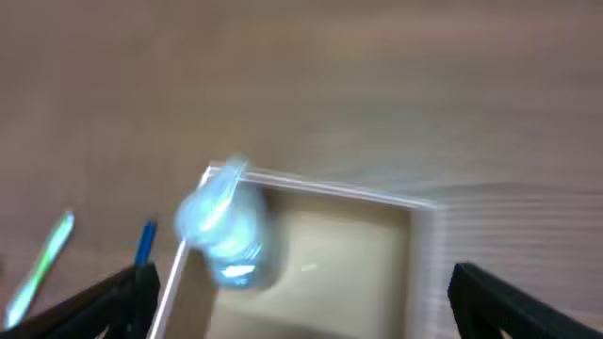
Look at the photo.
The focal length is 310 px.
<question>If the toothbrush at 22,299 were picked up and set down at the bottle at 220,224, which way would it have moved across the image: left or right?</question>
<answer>Right</answer>
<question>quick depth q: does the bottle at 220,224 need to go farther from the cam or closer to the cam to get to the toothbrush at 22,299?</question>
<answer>Farther</answer>
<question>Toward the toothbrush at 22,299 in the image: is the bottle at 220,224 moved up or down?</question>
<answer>Down</answer>
